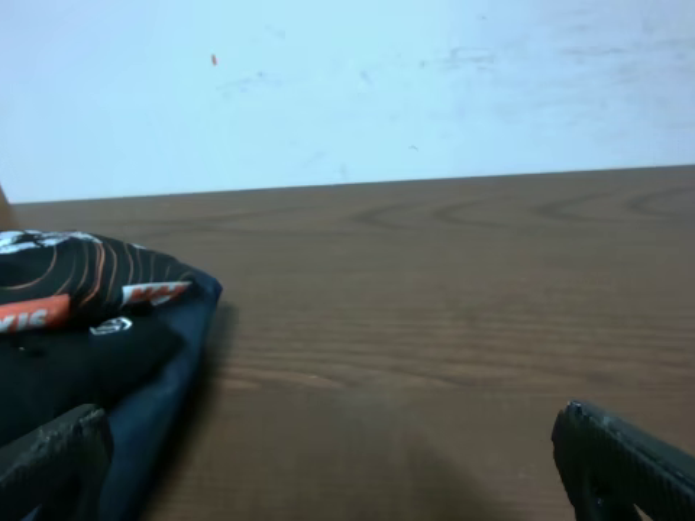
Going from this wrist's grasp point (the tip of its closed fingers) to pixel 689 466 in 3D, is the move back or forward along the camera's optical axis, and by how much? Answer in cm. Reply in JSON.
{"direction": "back", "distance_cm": 2.8}

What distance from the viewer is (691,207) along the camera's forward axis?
1.606 ft

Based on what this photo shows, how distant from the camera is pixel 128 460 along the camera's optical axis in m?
0.225

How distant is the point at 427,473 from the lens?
263mm

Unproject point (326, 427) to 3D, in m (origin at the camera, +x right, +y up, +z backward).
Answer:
(-0.013, -0.105, -0.294)

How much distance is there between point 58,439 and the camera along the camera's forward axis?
0.077 metres

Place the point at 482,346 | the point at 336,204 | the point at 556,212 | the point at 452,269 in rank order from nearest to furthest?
the point at 482,346, the point at 452,269, the point at 556,212, the point at 336,204

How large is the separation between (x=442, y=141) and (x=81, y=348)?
18.52 inches

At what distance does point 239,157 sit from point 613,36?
44.8 cm

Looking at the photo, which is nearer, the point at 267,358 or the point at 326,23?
the point at 267,358

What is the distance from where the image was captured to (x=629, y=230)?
46.2 centimetres

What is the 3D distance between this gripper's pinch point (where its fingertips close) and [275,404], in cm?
23.0

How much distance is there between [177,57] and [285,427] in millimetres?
456

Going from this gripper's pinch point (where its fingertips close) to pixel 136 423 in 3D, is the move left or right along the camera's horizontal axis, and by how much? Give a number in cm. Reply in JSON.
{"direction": "left", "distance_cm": 10.4}

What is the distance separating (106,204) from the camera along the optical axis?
62.7cm

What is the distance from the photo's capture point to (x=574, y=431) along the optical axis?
90mm

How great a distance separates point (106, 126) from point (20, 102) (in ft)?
0.366

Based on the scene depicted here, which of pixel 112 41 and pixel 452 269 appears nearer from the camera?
pixel 452 269

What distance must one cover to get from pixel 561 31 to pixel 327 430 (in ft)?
1.568

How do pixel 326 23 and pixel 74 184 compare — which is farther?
pixel 74 184

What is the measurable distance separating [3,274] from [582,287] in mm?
399

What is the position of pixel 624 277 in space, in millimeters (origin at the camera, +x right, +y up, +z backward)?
(234, -14, -401)

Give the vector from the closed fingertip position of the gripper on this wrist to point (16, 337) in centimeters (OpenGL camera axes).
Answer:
(-14.4, -0.1, -10.9)

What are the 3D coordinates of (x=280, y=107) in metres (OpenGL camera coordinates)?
(-0.082, 0.185, -0.569)

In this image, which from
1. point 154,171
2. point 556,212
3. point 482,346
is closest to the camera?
point 482,346

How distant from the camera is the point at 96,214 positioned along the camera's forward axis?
602 millimetres

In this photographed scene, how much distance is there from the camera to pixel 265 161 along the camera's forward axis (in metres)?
0.606
